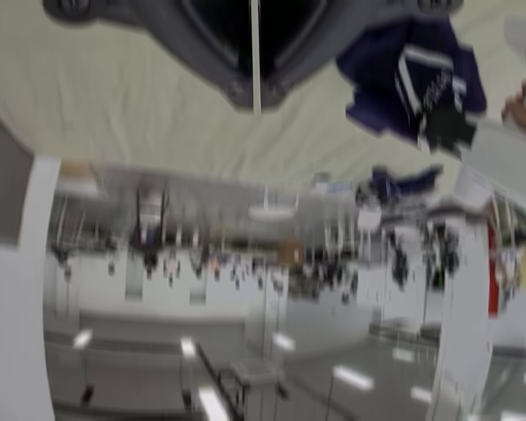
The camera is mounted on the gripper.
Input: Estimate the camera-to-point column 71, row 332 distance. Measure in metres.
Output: 5.64 metres
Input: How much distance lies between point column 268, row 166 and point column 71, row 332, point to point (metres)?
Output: 8.37 metres
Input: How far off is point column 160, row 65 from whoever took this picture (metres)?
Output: 0.42 metres
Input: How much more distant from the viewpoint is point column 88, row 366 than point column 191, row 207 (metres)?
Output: 2.13 metres
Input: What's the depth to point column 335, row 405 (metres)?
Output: 4.71 metres
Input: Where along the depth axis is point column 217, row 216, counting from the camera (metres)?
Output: 4.38 metres
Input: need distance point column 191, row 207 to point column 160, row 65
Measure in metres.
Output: 3.46 metres
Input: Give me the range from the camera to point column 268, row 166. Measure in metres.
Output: 0.91 metres
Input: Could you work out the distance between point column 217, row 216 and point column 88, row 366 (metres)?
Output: 6.99 metres
